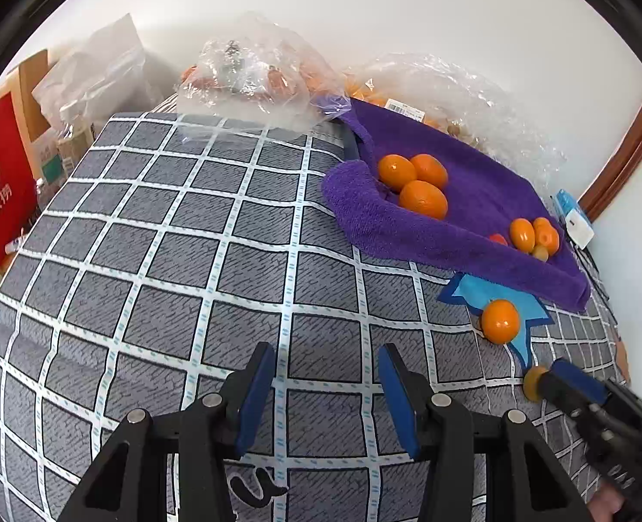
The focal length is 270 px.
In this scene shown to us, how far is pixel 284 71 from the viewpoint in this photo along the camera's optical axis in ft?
0.810

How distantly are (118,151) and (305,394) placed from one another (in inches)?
9.46

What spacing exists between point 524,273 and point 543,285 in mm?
46

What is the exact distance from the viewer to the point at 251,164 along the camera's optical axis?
20.1 centimetres

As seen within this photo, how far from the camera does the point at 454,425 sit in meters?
0.057

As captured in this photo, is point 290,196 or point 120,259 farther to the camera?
point 290,196

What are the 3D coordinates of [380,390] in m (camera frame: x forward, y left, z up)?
(0.120, -0.030, -0.064)

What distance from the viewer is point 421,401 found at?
7.0 cm

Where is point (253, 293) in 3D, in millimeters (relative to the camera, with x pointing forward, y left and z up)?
(136, 36, -17)

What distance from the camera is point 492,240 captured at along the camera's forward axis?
0.168 metres

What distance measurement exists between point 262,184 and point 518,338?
241 mm

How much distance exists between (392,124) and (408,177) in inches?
4.80

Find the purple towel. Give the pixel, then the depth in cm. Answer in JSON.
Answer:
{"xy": [482, 207], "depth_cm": 26.7}

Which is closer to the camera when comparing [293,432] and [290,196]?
[293,432]

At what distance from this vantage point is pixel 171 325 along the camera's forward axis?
113 mm

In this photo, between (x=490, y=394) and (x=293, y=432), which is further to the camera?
(x=490, y=394)

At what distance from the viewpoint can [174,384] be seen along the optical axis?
0.096 m

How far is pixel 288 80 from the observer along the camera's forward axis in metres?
0.248
